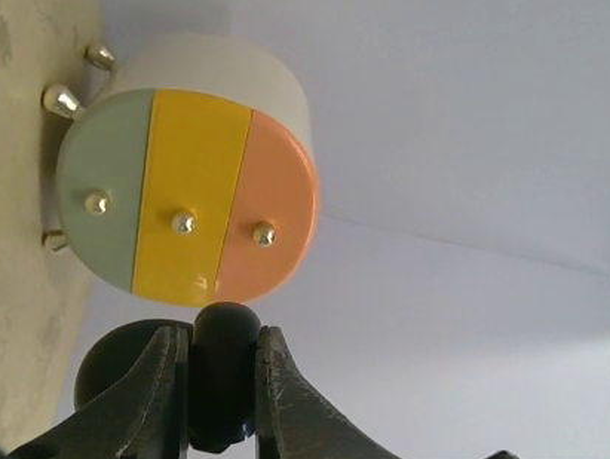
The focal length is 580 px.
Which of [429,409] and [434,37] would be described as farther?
[429,409]

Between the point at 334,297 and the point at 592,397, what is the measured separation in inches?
18.91

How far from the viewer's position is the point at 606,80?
0.66 m

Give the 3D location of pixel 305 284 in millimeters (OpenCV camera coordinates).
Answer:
(-2, 91, 958)

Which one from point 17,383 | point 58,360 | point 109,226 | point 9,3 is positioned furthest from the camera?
point 58,360

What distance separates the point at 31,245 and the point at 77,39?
7.94 inches

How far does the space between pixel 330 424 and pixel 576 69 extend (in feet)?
2.16

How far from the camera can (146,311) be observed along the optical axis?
33.86 inches

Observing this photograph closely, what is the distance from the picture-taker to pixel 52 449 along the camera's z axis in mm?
69

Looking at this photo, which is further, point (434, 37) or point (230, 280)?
point (434, 37)

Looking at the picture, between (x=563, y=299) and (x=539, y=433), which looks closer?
(x=539, y=433)

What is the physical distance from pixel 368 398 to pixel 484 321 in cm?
26.1

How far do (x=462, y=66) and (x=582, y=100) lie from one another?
0.15 meters

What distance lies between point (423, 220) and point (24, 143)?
695 millimetres

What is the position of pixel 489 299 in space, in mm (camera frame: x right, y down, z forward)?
(323, 124, 1046)

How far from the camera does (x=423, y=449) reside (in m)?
0.91

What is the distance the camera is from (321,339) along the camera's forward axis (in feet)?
3.05

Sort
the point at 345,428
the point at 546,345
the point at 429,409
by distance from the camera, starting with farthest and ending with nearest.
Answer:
1. the point at 546,345
2. the point at 429,409
3. the point at 345,428

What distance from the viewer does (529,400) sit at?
99.6 centimetres

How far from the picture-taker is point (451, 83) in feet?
2.24

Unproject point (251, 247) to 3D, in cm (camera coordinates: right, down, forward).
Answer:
(-5.1, 1.7, 53.8)

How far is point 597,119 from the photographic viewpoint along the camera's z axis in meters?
0.71

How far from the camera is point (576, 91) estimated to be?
676 millimetres
